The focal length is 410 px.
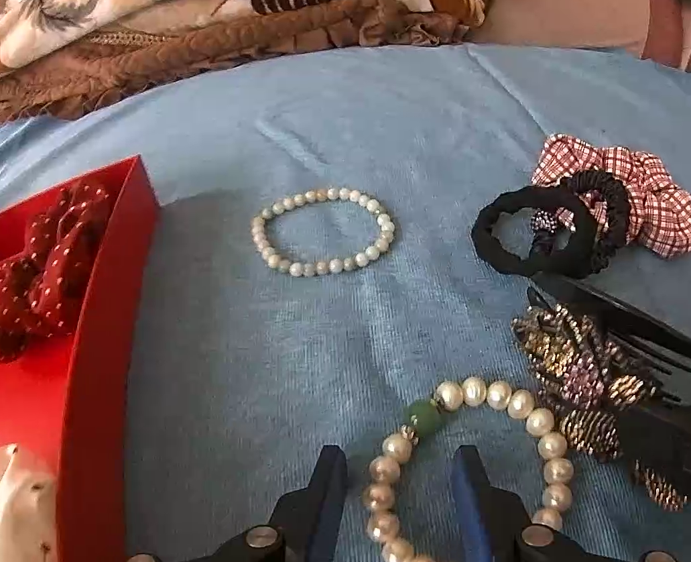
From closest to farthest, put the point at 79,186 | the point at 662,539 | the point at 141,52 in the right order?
the point at 662,539 < the point at 79,186 < the point at 141,52

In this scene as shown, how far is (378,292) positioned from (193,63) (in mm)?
344

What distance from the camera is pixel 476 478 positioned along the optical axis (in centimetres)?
9.0

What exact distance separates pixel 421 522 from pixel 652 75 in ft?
1.742

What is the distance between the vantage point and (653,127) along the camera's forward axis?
255mm

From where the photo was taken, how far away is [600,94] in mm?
289

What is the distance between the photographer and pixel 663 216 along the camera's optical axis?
152 mm

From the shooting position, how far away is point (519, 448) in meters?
0.117

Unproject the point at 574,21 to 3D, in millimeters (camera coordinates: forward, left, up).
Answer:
(378, -260, 340)

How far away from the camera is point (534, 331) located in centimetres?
12.6

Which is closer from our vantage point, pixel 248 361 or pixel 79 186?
pixel 248 361

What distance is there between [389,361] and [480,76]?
10.60 inches

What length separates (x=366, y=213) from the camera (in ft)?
0.634

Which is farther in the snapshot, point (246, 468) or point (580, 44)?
point (580, 44)

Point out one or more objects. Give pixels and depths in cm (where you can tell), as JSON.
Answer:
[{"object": "green bead", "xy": [423, 417], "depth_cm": 12.5}, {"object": "red tray", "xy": [90, 331], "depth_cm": 12.3}, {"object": "smaller pearl bracelet", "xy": [324, 231]}, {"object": "red checked scrunchie", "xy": [639, 197], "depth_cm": 15.3}]

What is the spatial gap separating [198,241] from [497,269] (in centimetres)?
13.7

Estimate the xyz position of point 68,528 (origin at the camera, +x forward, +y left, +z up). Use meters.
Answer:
(0.078, 0.079, -0.061)

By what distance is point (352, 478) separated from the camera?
116 millimetres
